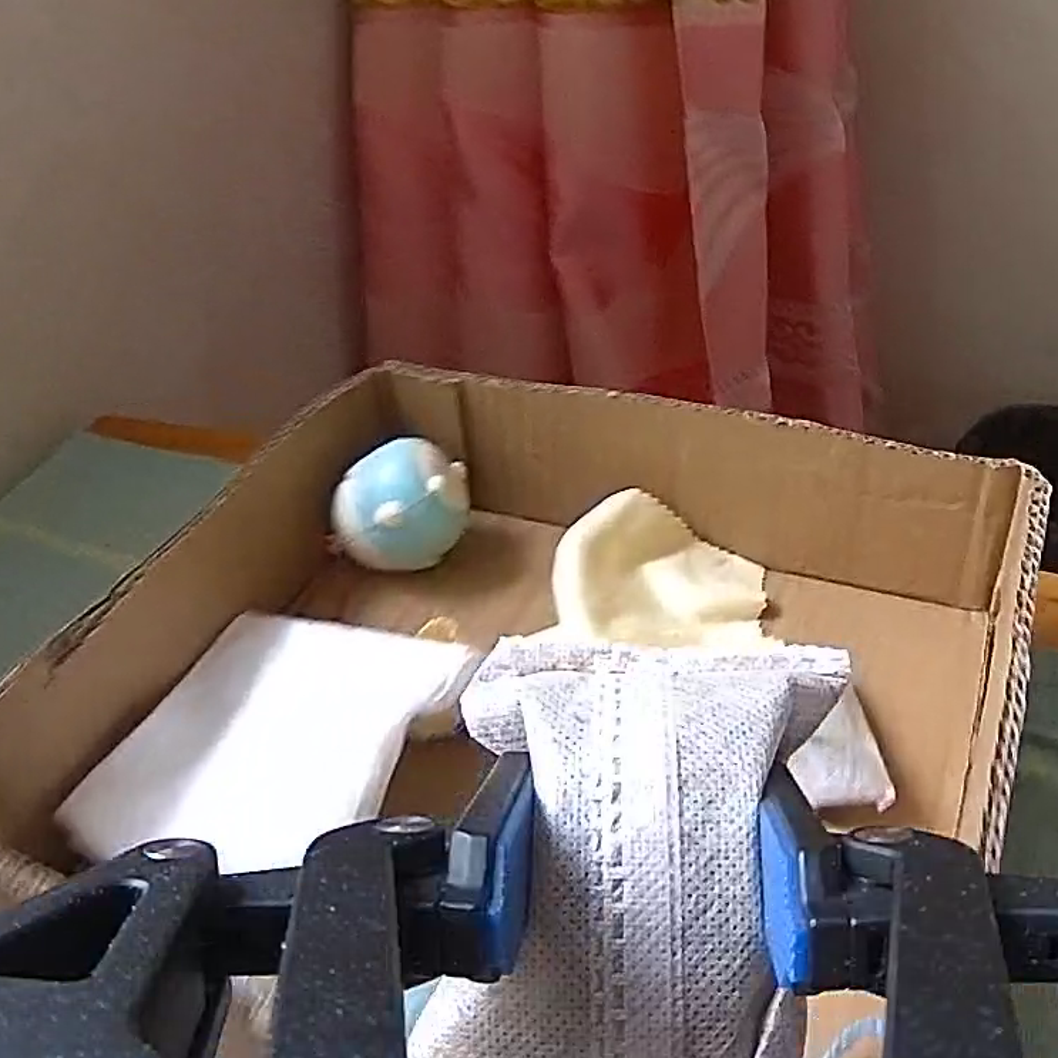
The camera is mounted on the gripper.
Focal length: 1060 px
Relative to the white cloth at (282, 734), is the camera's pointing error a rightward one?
yes
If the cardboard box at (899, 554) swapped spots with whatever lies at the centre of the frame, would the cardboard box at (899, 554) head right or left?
left
